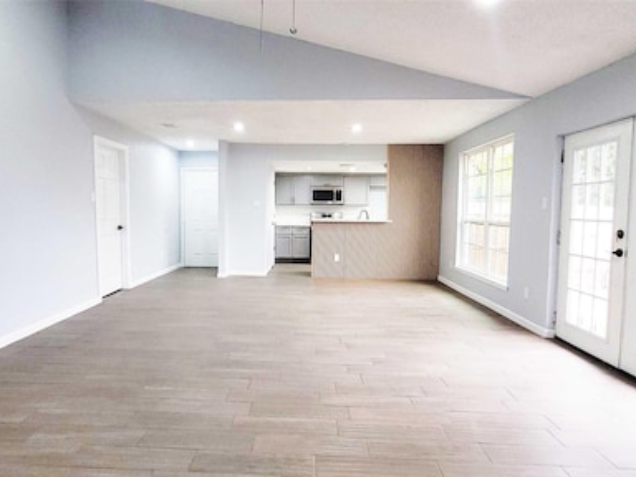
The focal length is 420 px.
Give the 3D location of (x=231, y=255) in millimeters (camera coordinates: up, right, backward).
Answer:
(-300, -1536, -7119)

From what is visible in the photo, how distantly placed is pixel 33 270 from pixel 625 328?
495 centimetres

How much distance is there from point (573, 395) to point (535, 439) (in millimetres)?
760

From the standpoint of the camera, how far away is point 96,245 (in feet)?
16.1

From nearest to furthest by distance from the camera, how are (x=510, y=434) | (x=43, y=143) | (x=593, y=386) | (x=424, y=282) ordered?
(x=510, y=434) → (x=593, y=386) → (x=43, y=143) → (x=424, y=282)

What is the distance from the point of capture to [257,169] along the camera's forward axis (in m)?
7.09

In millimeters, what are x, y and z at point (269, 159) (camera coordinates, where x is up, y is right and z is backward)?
(1357, -870, -7117)

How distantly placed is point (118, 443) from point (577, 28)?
365 cm

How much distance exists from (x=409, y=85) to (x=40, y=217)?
151 inches

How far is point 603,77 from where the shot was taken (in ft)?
10.9

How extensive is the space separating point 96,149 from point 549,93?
16.3 feet

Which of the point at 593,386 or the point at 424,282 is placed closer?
the point at 593,386

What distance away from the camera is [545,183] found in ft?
13.4

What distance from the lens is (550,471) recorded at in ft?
6.54

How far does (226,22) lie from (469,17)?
2.39 m

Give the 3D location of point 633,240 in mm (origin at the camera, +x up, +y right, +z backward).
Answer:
(-17, 2211, -3126)

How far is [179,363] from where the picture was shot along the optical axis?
3.08 metres

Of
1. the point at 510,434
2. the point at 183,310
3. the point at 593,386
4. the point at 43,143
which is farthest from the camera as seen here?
the point at 183,310

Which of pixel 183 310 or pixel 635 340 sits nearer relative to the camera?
pixel 635 340

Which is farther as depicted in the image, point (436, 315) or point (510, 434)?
point (436, 315)

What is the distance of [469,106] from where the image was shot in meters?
4.53

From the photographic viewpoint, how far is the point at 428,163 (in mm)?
7007

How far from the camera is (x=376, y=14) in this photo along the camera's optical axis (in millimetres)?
3301
